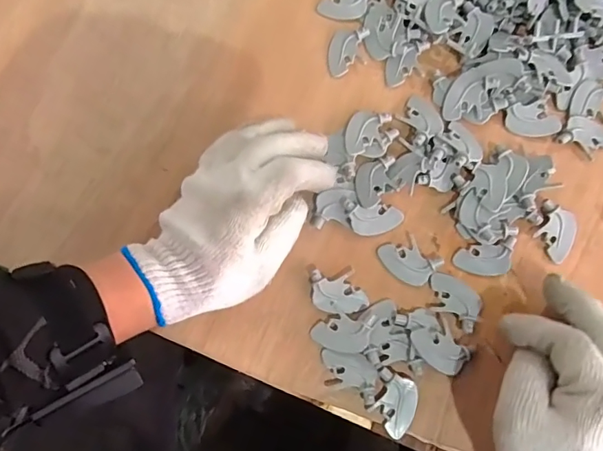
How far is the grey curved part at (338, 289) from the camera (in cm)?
37.2
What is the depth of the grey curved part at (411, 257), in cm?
37.8
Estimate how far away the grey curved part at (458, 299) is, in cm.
37.0
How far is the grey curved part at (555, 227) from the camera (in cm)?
38.3
